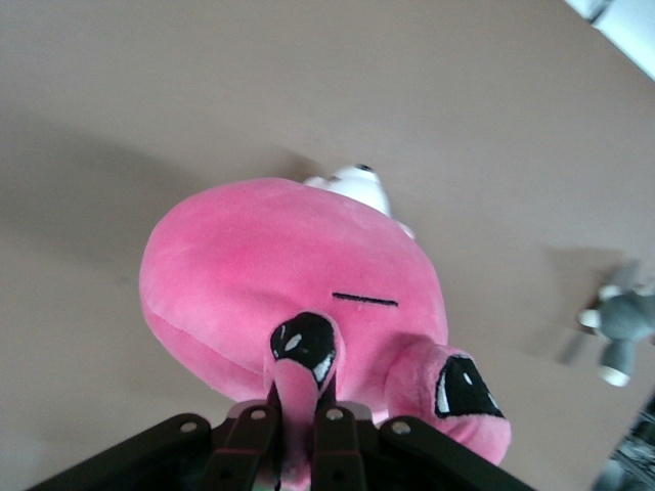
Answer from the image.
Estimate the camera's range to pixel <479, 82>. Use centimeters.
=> 64.5 cm
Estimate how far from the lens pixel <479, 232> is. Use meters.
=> 0.736 m
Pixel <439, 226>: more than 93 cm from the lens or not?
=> no
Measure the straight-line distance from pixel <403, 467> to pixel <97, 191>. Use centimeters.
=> 54.8 cm
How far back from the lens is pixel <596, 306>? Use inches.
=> 35.4 in
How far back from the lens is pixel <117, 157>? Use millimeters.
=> 517 mm
